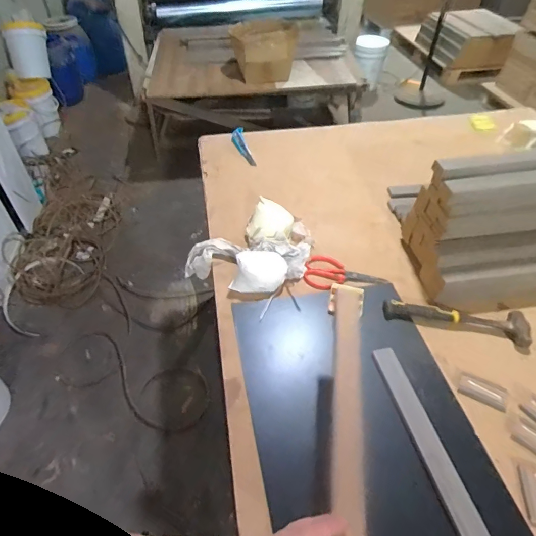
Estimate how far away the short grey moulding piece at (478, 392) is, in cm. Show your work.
Opposite edges: (457, 379), (507, 402)
Actual size ≈ 10.0 cm
Size in the image = sqrt((507 - 457)^2 + (402 - 379)^2) = 55 px
Focal length ≈ 390 px
Distance = focal length * actual size / size in the image = 390 * 10.0 / 55 = 70.9 cm
